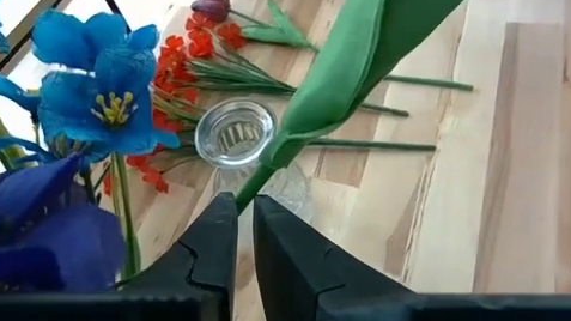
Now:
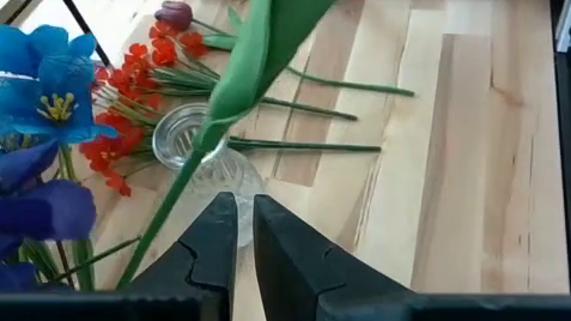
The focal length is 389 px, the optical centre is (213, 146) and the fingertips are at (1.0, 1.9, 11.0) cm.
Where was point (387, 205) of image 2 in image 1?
[443, 207]
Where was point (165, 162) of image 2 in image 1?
[209, 159]
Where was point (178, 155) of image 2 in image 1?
[222, 152]
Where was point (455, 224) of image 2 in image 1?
[522, 230]
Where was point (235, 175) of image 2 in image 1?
[280, 175]
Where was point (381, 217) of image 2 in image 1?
[436, 220]
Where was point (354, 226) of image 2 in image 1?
[407, 230]
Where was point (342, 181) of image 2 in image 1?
[393, 181]
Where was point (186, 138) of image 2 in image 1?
[229, 134]
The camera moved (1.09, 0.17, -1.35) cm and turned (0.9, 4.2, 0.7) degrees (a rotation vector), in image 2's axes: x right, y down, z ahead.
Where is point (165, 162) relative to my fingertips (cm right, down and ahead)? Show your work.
Match in image 1: (209, 159)
Lens distortion: small
Without the rotation = (209, 159) rotated by (-0.9, -4.2, -0.7) degrees = (181, 165)
Parallax in x = 181 - 165 = 16 px
Pixels from centre = 181 - 213 = -32 px
Depth = (focal length × move right - pixels from centre × move ahead) / parallax = (389 × 1.09 - (-32) × (-1.35)) / 16 = (424.01 - 43.2) / 16 = 380.81 / 16 = 23.8 cm
Right of the camera = (x - centre x) × depth / focal length = (165 - 213) × 23.8 / 389 = -2.9 cm
Down from the camera = (y - centre y) × depth / focal length = (162 - 146) × 23.8 / 389 = 1.0 cm
From the fingertips = (right, down, depth) - fingertips = (-2.9, 1.0, 23.8) - (1.0, 1.9, 11.0) = (-3.9, -0.9, 12.8) cm
Would the fingertips close on that exact spot? no
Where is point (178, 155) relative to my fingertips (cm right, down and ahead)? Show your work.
Match in image 1: (222, 152)
Lens distortion: small
Without the rotation = (222, 152) rotated by (-0.9, -4.2, -0.7) degrees = (194, 158)
Parallax in x = 194 - 178 = 16 px
Pixels from centre = 194 - 213 = -19 px
Depth = (focal length × move right - pixels from centre × move ahead) / parallax = (389 × 1.09 - (-19) × (-1.35)) / 16 = (424.01 - 25.65) / 16 = 398.36 / 16 = 24.9 cm
Right of the camera = (x - centre x) × depth / focal length = (178 - 213) × 24.9 / 389 = -2.2 cm
Down from the camera = (y - centre y) × depth / focal length = (155 - 146) × 24.9 / 389 = 0.6 cm
From the fingertips = (right, down, depth) - fingertips = (-2.2, 0.6, 24.9) - (1.0, 1.9, 11.0) = (-3.2, -1.3, 13.9) cm
Would the fingertips close on that exact spot? no
